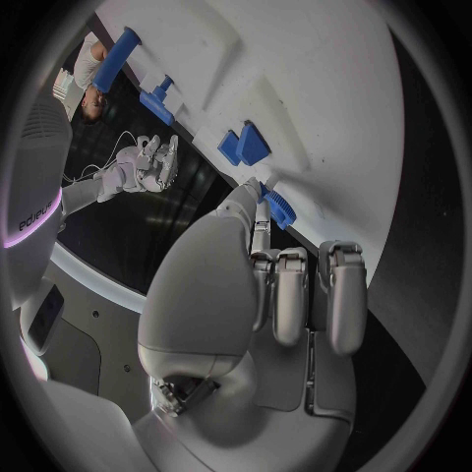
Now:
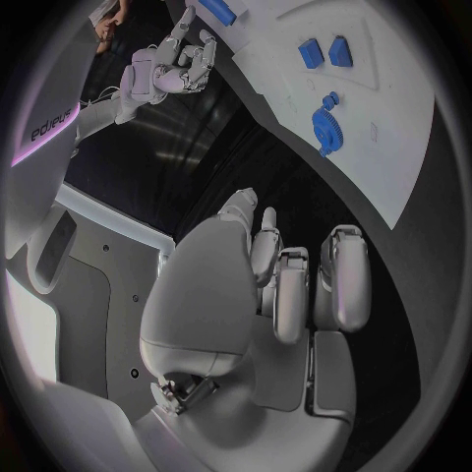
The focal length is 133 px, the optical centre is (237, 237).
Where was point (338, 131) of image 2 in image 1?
[287, 208]
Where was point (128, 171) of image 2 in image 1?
[117, 237]
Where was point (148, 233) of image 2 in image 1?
[139, 300]
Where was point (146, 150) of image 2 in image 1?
[134, 218]
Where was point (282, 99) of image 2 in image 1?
[239, 177]
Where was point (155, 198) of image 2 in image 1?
[145, 265]
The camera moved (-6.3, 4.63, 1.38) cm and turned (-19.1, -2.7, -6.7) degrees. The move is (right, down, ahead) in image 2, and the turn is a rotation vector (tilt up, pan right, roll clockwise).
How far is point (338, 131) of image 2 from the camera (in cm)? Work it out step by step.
In image 1: (287, 208)
Lens distortion: too large to triangulate
Depth ≈ 13.3 cm
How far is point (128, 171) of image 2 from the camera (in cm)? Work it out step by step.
In image 1: (117, 237)
Lens distortion: too large to triangulate
Depth ≈ 107.1 cm
